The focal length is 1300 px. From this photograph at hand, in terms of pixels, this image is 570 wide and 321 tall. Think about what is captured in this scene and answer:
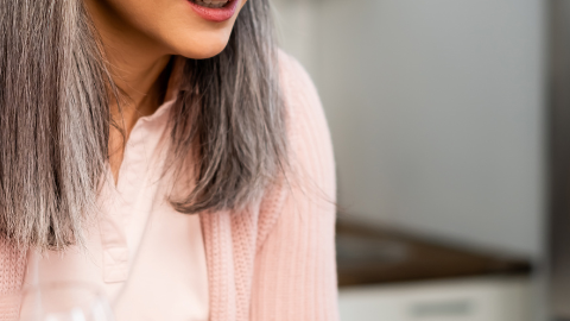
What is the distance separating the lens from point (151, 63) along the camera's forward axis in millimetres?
1427

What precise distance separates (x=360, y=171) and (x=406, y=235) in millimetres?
324

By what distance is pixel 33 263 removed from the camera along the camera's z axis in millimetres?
1307

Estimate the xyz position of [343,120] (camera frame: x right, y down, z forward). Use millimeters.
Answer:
(178, -122, 3967)

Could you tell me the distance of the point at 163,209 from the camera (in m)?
1.46

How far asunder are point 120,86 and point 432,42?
220 cm

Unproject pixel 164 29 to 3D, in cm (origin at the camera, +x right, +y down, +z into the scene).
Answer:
(-12, -13, 127)

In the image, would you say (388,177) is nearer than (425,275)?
No

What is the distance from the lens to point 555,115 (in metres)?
2.99

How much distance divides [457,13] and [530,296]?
75cm

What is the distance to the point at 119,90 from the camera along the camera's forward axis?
144 centimetres

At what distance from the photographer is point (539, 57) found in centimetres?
320

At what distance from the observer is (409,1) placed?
3620 mm

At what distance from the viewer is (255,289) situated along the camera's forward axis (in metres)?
1.53

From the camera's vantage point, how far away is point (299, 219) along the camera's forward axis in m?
1.53

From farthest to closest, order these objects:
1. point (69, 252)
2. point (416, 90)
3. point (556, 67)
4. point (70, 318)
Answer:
1. point (416, 90)
2. point (556, 67)
3. point (69, 252)
4. point (70, 318)

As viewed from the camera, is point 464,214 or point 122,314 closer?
point 122,314

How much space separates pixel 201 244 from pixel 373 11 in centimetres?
238

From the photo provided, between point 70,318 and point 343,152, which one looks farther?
point 343,152

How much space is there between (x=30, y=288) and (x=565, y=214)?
94.4 inches

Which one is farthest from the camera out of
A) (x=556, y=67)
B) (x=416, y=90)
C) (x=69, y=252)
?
(x=416, y=90)

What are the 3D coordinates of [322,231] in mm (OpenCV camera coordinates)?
(44, 83, 1552)

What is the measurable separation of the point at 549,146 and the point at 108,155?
1.79m
